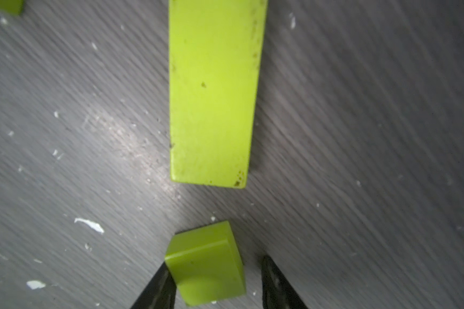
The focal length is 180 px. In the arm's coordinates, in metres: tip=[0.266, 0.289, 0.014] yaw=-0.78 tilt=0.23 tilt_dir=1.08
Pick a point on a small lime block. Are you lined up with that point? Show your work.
Small lime block: at (206, 266)
Going straight down, the gripper lands at: (224, 263)
Gap right in the image: about -0.006 m
Gap up in the image: about 0.011 m
Image right, in the arm's axes = (cos(yaw), sin(yaw)) = (cos(-0.78), sin(-0.78)) = (0.711, -0.703)
Image up, in the arm's axes = (-sin(yaw), cos(yaw)) = (0.703, 0.711)
Move = gap right * image right + gap up * image up = -0.006 * (0.711, -0.703) + 0.011 * (0.703, 0.711) = (0.003, 0.012) m
New position = tip + move = (0.266, 0.289) + (0.003, 0.012) = (0.269, 0.301) m
Length of the move = sqrt(0.003^2 + 0.012^2) = 0.012 m
Lined up (within 0.02 m)? 0.012 < 0.02, so yes
